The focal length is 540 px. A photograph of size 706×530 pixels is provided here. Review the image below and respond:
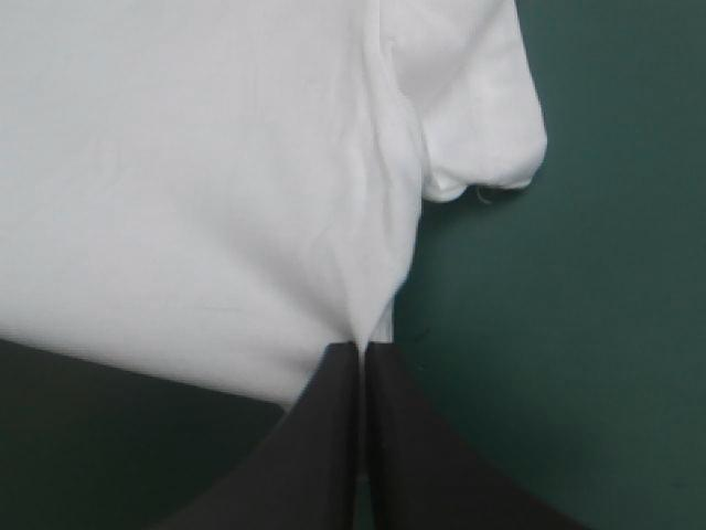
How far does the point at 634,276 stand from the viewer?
18.2 cm

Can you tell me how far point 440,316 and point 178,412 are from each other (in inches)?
3.76

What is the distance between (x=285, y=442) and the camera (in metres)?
0.080

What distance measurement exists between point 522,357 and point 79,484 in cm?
15.6

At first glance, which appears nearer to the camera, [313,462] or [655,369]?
[313,462]

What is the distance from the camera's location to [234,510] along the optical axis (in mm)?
62

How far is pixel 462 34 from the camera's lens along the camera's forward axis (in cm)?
18.8

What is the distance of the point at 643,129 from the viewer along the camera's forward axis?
194 mm

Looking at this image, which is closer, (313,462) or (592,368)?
(313,462)

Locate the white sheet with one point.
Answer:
[189, 189]

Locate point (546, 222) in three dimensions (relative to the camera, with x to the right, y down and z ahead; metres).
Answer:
(0.068, -0.006, 0.191)

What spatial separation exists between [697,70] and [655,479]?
14.0cm

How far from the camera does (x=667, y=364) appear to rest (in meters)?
0.174

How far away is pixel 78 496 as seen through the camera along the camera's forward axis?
0.613ft

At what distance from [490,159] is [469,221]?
0.078 feet

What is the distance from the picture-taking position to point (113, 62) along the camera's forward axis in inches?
8.30

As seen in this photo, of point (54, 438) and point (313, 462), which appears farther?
point (54, 438)

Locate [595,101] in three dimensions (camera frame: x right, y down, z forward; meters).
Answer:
(0.088, -0.050, 0.199)
